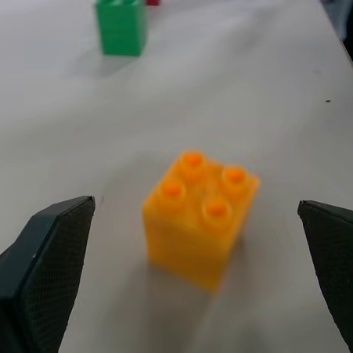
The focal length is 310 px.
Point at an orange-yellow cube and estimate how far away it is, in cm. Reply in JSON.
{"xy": [197, 215], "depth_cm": 11.0}
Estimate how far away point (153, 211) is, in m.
0.112
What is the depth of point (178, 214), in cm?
11.0
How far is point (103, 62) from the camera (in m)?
0.260
